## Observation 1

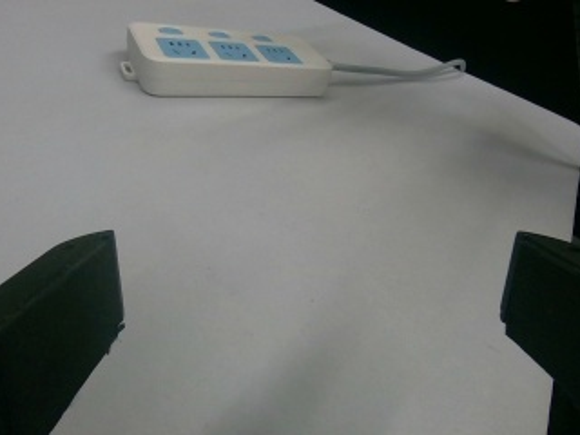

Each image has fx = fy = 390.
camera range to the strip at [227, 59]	30.0 cm
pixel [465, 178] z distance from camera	32.8 cm
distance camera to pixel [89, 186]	20.9 cm
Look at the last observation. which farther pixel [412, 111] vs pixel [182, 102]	pixel [412, 111]
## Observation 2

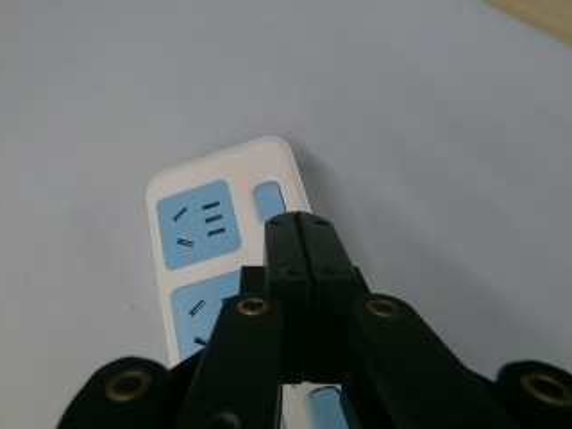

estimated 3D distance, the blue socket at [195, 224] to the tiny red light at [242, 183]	2.7 cm
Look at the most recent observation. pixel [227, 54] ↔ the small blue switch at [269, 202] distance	11.7 cm
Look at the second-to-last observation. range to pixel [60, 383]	6.8 cm
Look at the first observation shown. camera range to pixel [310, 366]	17.1 cm
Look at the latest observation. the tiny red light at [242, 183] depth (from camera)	17.0 cm
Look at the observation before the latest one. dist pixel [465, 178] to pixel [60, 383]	32.5 cm
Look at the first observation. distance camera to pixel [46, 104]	24.9 cm
